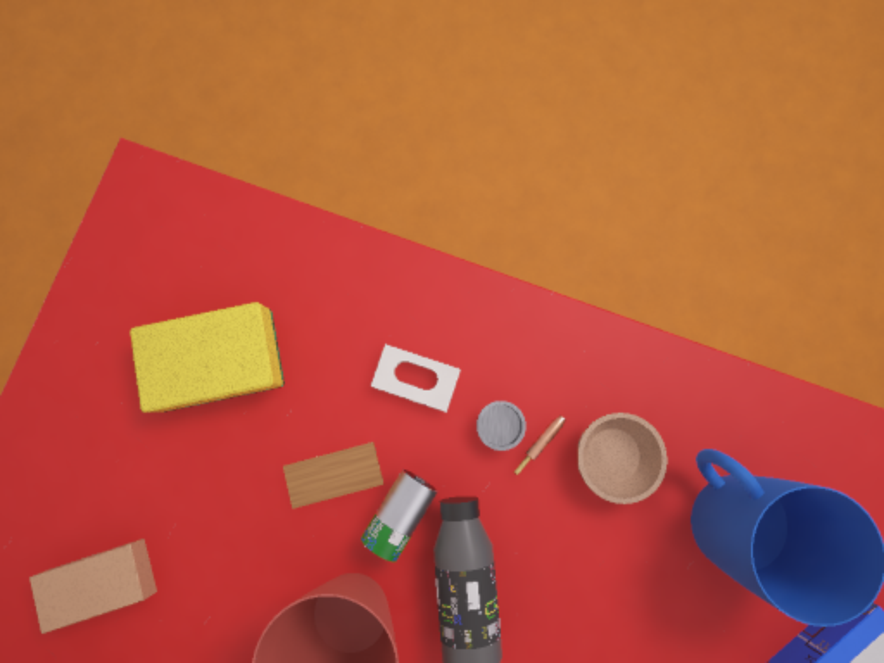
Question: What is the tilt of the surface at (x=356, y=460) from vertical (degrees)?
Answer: ~90 deg

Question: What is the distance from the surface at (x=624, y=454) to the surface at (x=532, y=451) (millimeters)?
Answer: ~76 mm

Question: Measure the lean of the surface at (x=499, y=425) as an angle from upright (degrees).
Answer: ~90 deg

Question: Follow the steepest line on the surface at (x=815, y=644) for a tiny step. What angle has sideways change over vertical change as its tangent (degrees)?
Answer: ~0 deg

